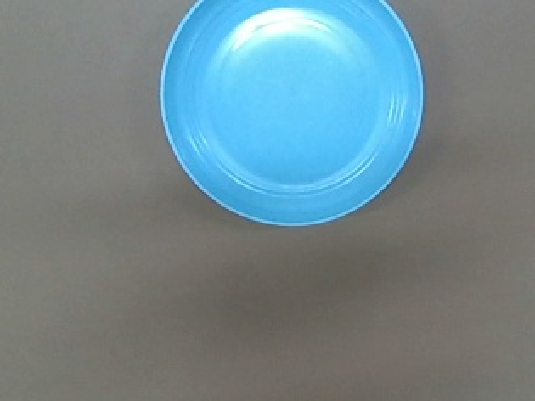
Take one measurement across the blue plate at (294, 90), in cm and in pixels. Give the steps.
Physical size ≈ 19.5 cm
Edge pixels: (162, 94), (422, 94)
Size in pixels = 422 − 162 = 260 px
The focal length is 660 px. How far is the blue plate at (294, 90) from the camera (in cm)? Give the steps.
Distance from the camera = focal length × physical size / size in pixels = 660 × 19.5 / 260 = 49.5 cm
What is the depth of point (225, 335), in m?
0.566
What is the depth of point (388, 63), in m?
0.502
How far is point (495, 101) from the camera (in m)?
0.523
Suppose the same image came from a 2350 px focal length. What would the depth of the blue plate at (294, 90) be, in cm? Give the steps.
Distance from the camera = focal length × physical size / size in pixels = 2350 × 19.5 / 260 = 176.2 cm
